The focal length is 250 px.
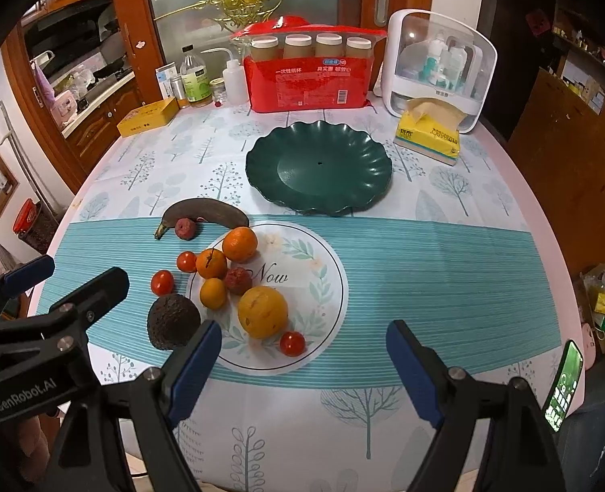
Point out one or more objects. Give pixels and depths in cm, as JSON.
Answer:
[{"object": "round table", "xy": [443, 268], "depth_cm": 29.7}, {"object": "dark green plate", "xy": [319, 168], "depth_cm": 39.5}, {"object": "blackened banana", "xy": [206, 212], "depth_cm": 32.4}]

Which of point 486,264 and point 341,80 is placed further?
point 341,80

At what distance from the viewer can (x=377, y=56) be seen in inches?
20.18

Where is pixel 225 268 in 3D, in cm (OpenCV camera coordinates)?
(-9.4, 2.7, 28.9)

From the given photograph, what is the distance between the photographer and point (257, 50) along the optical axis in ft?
1.235

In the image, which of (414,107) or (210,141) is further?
(210,141)

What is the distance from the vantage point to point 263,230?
1.107 feet

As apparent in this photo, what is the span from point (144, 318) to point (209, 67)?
0.644 metres

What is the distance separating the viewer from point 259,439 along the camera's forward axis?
0.642 feet

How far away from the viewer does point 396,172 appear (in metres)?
0.399

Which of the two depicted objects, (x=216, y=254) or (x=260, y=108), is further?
(x=260, y=108)

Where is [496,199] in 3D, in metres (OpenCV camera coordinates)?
(0.383, -0.097, 0.370)

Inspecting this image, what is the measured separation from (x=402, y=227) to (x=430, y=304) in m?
0.119

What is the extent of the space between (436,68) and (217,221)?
595 mm

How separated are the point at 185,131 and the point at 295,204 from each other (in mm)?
398

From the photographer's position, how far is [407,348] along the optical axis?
9.0 centimetres

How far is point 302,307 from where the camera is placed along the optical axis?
0.277 m

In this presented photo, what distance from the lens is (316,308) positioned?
27.6 centimetres
